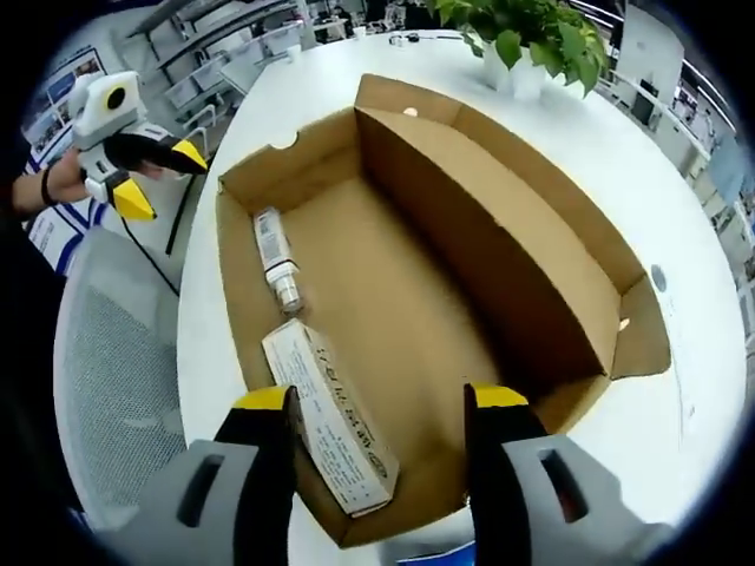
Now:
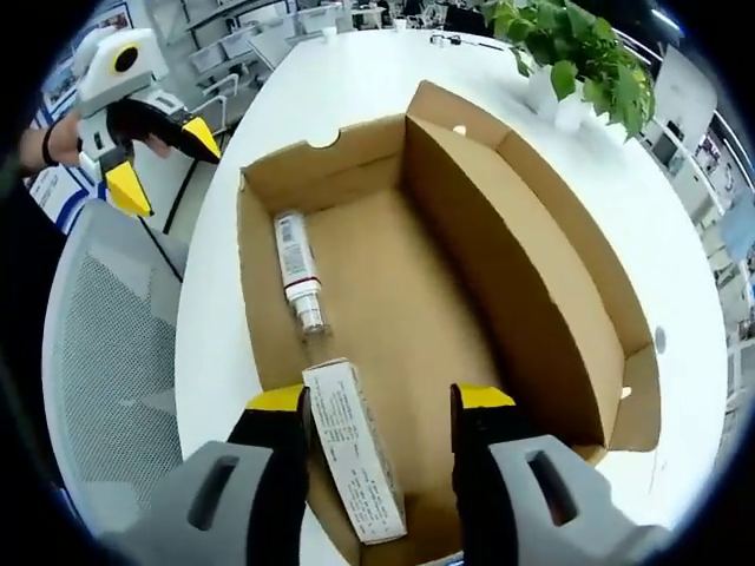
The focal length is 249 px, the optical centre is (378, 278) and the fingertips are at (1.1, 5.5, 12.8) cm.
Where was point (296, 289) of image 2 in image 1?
[274, 272]
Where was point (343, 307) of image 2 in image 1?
[322, 286]
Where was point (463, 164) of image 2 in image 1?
[414, 142]
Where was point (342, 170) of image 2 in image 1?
[307, 166]
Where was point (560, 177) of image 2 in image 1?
[520, 138]
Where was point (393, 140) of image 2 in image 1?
[347, 132]
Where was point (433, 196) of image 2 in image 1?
[390, 174]
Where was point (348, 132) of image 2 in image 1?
[305, 131]
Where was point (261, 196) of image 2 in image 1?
[239, 199]
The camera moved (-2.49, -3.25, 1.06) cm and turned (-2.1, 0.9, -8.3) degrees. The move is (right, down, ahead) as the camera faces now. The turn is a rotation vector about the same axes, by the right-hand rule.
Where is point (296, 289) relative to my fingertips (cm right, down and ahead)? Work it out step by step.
Same point in image 1: (274, 272)
Lens distortion: small
Corrected for the turn = (274, 272) rotated by (2.1, -0.9, 8.3) degrees = (272, 247)
Disparity in y = 247 - 289 = -42 px
Pixels from centre = 247 - 278 = -31 px
Depth = (focal length · move down - pixels from centre · move ahead) / disparity = (249 · (-3.25) - (-31) · 1.06) / (-42) = (-809.25 - (-32.86)) / (-42) = -776.39 / (-42) = 18.5 cm
Right of the camera ≈ -6.3 cm
Down from the camera ≈ 0.9 cm
From the fingertips = (right, down, depth) - fingertips = (-6.3, 0.9, 18.5) - (1.1, 5.5, 12.8) = (-7.4, -4.6, 5.7) cm
Between the fingers? no
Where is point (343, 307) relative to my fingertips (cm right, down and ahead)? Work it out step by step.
Same point in image 1: (322, 286)
Lens distortion: small
Corrected for the turn = (322, 286) rotated by (2.1, -0.9, 8.3) degrees = (318, 268)
Disparity in y = 268 - 307 = -39 px
Pixels from centre = 268 - 278 = -10 px
Depth = (focal length · move down - pixels from centre · move ahead) / disparity = (249 · (-3.25) - (-10) · 1.06) / (-39) = (-809.25 - (-10.6)) / (-39) = -798.65 / (-39) = 20.5 cm
Right of the camera = (x - centre x) · depth / focal length = (343 - 378) · 20.5 / 249 = -2.9 cm
Down from the camera = (y - centre y) · depth / focal length = (307 - 278) · 20.5 / 249 = 2.4 cm
From the fingertips = (right, down, depth) - fingertips = (-2.9, 2.4, 20.5) - (1.1, 5.5, 12.8) = (-4.0, -3.1, 7.7) cm
Between the fingers? no
